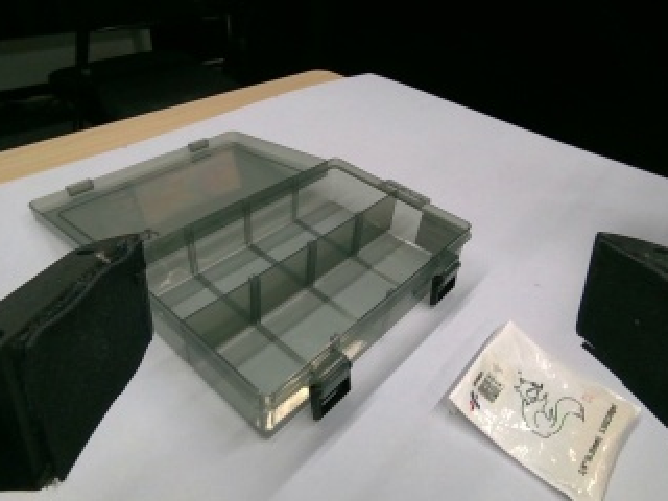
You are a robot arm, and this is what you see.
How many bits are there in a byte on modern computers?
Eight bits

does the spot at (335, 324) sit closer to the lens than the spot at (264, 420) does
No.

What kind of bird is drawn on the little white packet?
The drawing on the packet isn't a bird; it's a bushy-tailed animal that looks like a squirrel or fox.

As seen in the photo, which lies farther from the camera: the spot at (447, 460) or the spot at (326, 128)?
The spot at (326, 128).

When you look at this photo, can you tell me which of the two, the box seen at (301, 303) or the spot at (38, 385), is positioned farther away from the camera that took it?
The box seen at (301, 303).

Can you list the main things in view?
Clear compartment box, small printed packet, white-covered table, black gripper jaws

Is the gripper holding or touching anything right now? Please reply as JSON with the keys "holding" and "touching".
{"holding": null, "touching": null}

